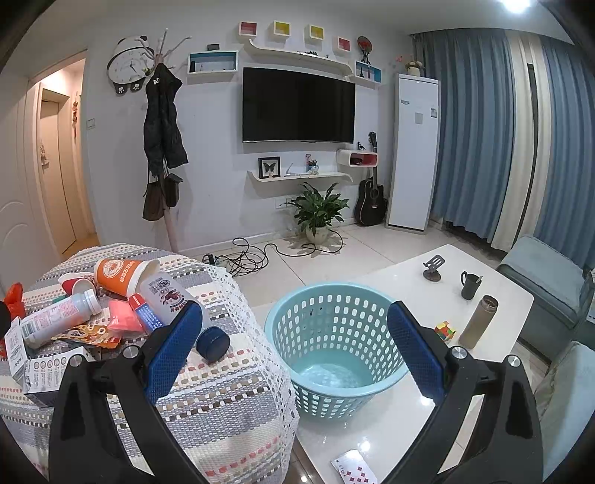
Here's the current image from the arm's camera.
Q1. Please report the distance between the lens and pixel (x=174, y=200).
[A] 1.00 m
[B] 0.72 m
[C] 1.41 m
A1. [C]

Q2. What's the range from the camera to pixel (x=469, y=117)?
[A] 0.83 m
[B] 1.72 m
[C] 3.56 m
[D] 0.40 m
A2. [B]

Q3. Compute the norm of the vector from pixel (x=358, y=258) to pixel (x=247, y=127).
[A] 0.64 m
[B] 1.41 m
A3. [B]

Q4. How much farther from the viewer is pixel (x=298, y=211) than pixel (x=358, y=258)?
[A] 0.30 m
[B] 0.13 m
[C] 0.09 m
[D] 0.20 m
A4. [A]

Q5. Tell me the distance from the viewpoint to pixel (x=131, y=159).
[A] 0.76 m
[B] 1.34 m
[C] 4.17 m
[D] 2.37 m
A5. [B]

Q6. i need the depth for pixel (x=247, y=127)
[A] 0.78 m
[B] 1.62 m
A6. [B]

Q7. Checking: how far is pixel (x=132, y=279) from my camera right now?
[A] 0.40 m
[B] 0.20 m
[C] 0.29 m
A7. [C]

